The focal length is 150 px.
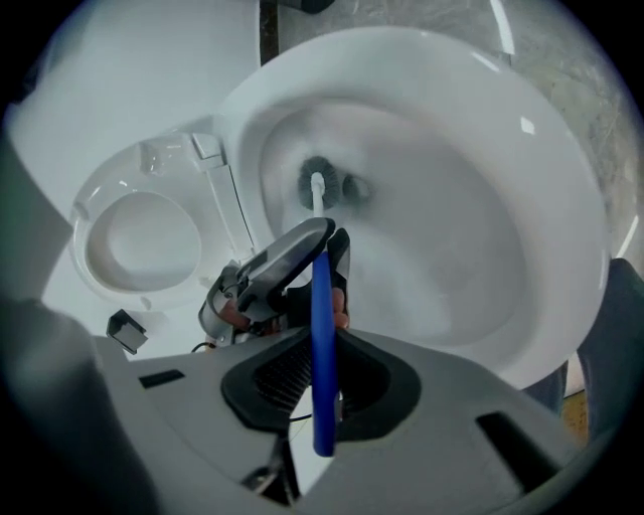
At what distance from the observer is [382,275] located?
10.63 inches

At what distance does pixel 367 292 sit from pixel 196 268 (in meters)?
0.38

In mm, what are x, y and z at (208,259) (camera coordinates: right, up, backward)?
(-263, -10, -301)

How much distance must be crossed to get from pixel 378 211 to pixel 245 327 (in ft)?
0.99

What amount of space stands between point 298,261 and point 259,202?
9.01 inches

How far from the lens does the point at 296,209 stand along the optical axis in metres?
0.36

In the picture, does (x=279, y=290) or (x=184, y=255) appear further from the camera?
(x=184, y=255)

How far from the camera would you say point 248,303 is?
0.395ft

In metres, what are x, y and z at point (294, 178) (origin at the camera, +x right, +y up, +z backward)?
(-0.064, 0.168, -0.311)

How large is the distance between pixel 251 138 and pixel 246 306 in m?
0.21

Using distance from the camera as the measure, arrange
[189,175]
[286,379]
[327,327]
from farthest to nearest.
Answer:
[189,175]
[327,327]
[286,379]

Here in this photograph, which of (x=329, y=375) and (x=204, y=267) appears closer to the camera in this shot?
(x=329, y=375)

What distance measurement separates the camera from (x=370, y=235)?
315mm

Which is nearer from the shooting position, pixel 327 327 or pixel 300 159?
pixel 327 327

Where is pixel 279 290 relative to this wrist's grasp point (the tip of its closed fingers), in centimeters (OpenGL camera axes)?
(-2.9, 2.4, -1.2)

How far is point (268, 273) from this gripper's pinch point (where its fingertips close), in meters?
0.05

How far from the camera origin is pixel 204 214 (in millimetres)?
253

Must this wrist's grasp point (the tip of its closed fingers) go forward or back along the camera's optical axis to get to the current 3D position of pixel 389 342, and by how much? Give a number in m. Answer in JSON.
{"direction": "back", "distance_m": 0.032}

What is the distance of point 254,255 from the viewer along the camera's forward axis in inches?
13.51

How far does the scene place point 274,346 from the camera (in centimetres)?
7.2

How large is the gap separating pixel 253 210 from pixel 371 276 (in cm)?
26.7

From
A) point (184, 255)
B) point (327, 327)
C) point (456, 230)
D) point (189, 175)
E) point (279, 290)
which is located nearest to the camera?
point (327, 327)

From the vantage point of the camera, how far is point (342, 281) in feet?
0.43

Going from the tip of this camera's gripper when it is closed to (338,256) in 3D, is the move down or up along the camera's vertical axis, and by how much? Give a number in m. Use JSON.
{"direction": "up", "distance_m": 0.051}

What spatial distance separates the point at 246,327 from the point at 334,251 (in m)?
0.11

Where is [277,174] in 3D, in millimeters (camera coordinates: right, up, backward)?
(-95, 165, -284)

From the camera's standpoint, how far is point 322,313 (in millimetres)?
100
